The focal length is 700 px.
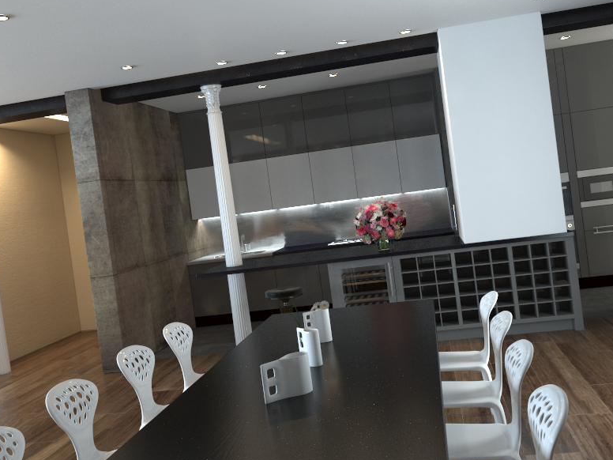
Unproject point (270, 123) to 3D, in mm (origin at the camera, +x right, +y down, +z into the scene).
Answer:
(-498, -1471, 9665)

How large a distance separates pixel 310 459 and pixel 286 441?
0.21m

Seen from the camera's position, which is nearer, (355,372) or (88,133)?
(355,372)

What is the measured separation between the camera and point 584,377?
5184 millimetres

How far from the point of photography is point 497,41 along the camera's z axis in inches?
258

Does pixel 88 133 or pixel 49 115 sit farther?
pixel 49 115

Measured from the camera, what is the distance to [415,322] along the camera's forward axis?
4280 millimetres

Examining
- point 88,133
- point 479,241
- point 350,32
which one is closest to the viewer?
point 350,32

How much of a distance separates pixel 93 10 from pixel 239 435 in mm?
3268

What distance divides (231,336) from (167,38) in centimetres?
415

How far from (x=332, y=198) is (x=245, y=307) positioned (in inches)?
102

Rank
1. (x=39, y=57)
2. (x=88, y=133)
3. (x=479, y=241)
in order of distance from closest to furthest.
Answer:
(x=39, y=57) < (x=479, y=241) < (x=88, y=133)

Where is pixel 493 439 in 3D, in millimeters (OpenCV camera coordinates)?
(804, 899, 3047)

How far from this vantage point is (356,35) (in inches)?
255

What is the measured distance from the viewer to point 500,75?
657 centimetres

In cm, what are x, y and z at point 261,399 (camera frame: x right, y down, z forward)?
(-20, 73, 302)

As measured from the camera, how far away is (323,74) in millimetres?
8317

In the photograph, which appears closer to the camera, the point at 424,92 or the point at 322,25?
the point at 322,25

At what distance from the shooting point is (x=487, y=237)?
669 cm

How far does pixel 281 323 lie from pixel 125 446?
2270 mm

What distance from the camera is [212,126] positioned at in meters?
7.48

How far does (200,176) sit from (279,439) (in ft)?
25.2

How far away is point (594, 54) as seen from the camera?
8541 mm
